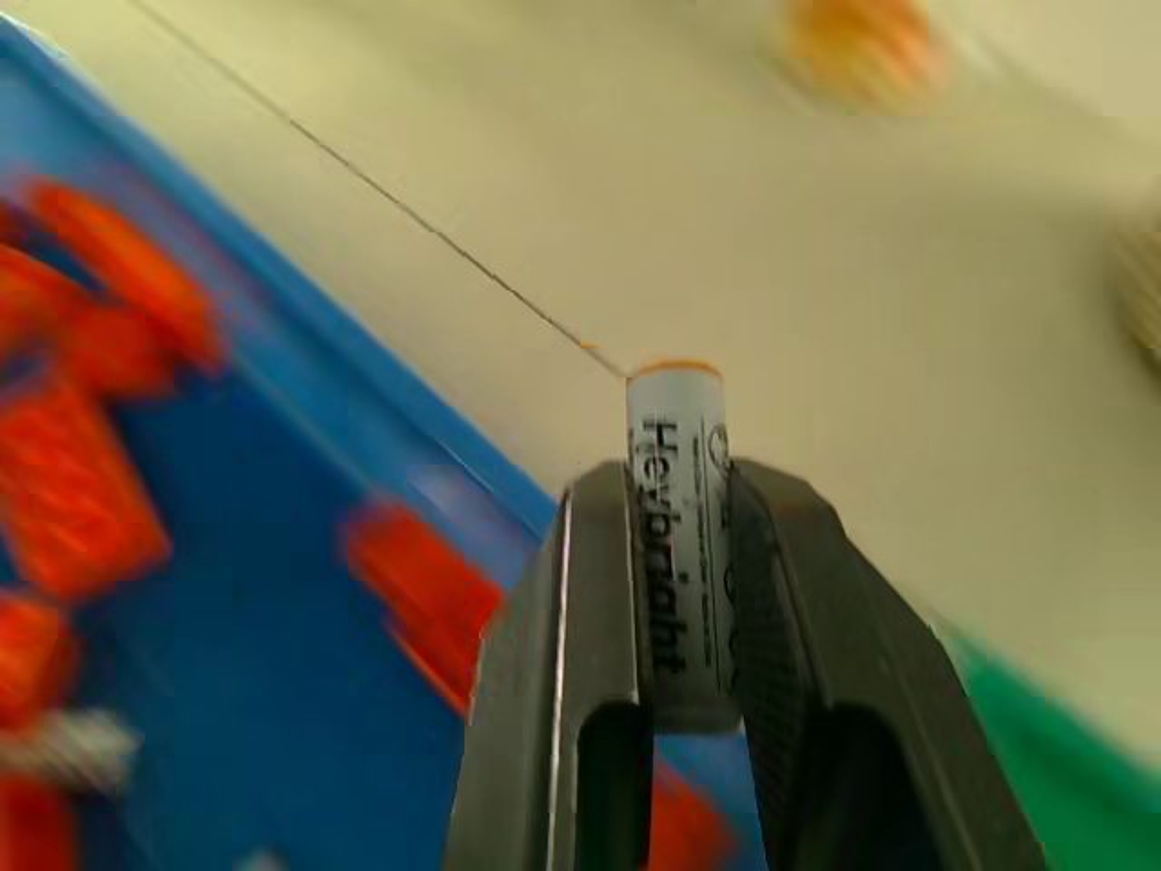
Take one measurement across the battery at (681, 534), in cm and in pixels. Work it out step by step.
Actual span ≈ 4.4 cm
Edge pixels: (675, 361), (688, 729)
Apparent span = √((688 - 675)² + (729 - 361)²) = 368 px
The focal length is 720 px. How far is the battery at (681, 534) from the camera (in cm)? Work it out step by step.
Depth = focal length × actual span / apparent span = 720 × 4.4 / 368 = 8.6 cm
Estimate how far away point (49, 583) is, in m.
0.187
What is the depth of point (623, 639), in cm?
6.2
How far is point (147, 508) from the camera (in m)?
0.202
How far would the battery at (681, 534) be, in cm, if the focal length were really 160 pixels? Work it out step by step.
Depth = focal length × actual span / apparent span = 160 × 4.4 / 368 = 1.9 cm
